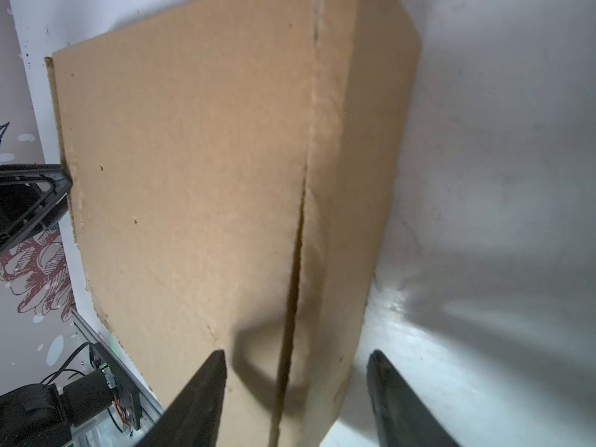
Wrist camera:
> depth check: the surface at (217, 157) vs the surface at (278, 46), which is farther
Looks like the surface at (217, 157).
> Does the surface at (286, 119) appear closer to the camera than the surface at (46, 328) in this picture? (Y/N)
Y.
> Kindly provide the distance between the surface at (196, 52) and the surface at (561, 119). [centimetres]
Somewhere around 11.2 cm.
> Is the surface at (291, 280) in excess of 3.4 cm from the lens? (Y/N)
Y.
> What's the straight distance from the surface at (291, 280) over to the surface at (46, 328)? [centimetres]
Roughly 83.8 cm.
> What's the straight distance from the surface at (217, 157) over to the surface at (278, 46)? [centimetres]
Somewhere around 3.7 cm.
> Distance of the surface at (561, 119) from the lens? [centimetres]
Approximately 7.1 cm.
